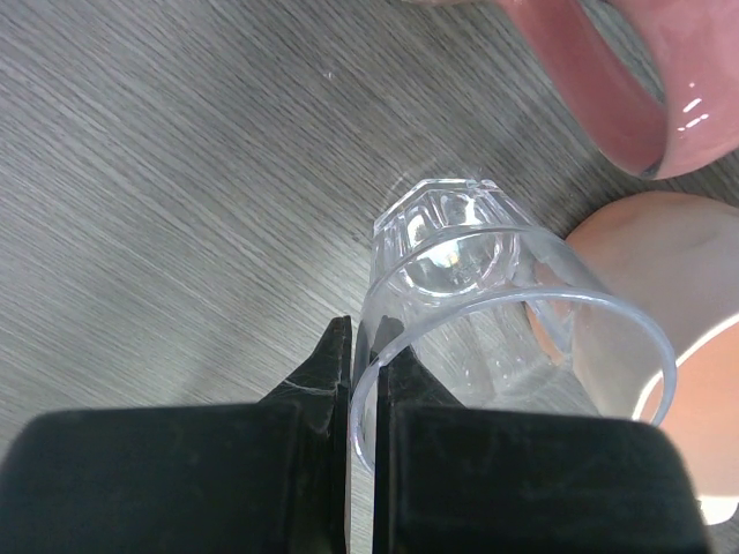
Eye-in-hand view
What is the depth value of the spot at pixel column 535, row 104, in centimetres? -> 17.2 cm.
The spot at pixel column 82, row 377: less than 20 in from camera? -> Yes.
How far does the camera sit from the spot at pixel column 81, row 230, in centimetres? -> 19.2 cm.
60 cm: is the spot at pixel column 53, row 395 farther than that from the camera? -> No.
